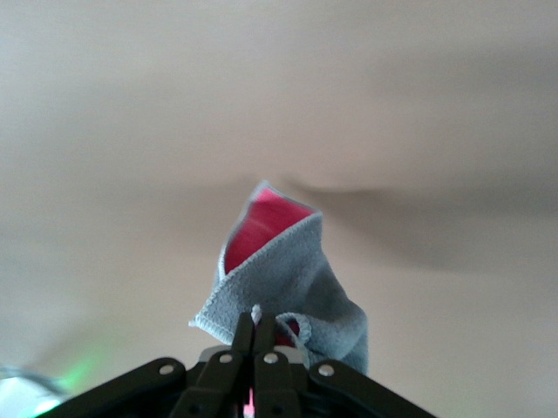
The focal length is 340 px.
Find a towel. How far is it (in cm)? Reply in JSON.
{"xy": [274, 269], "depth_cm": 18.2}
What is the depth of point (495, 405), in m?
0.45
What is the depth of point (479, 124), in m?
0.29
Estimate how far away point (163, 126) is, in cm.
37.3
